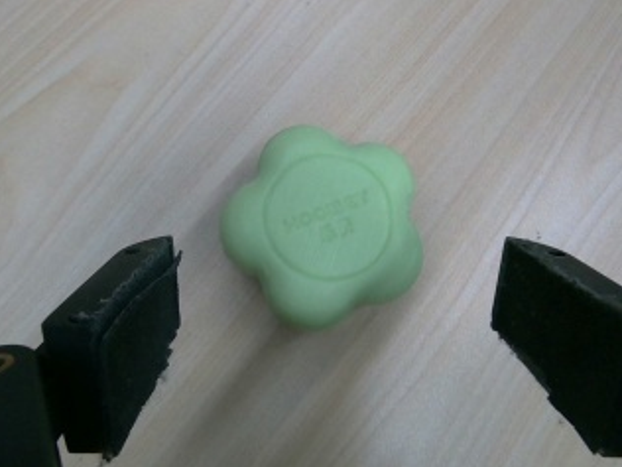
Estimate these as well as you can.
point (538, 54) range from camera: 18 cm
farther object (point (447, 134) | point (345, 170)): point (447, 134)
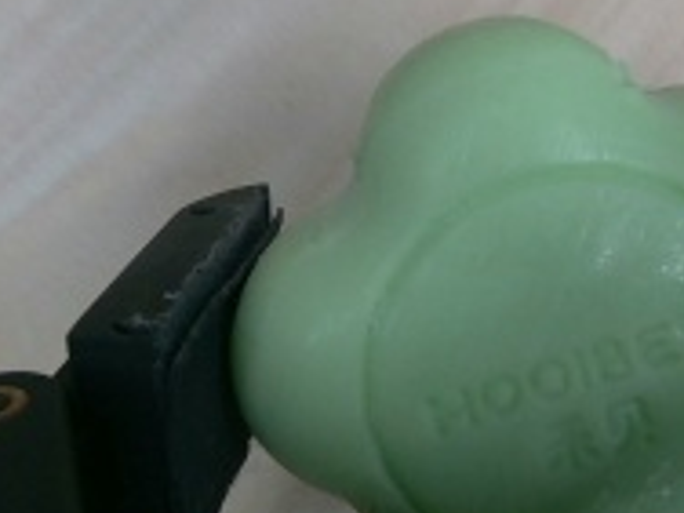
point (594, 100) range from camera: 7 cm
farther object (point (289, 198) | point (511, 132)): point (289, 198)
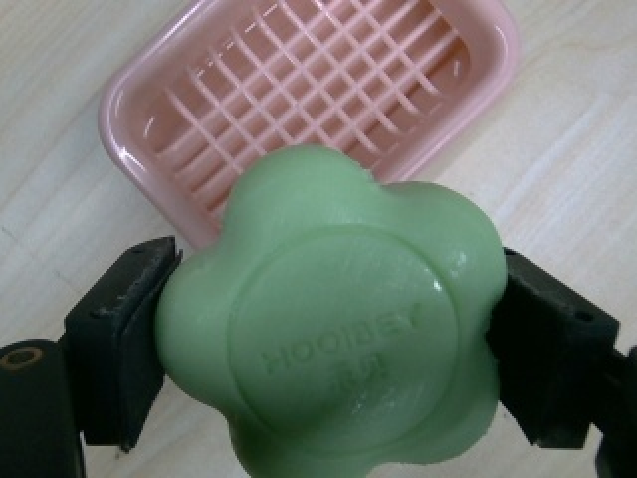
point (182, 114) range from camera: 14 cm
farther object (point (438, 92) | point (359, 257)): point (438, 92)
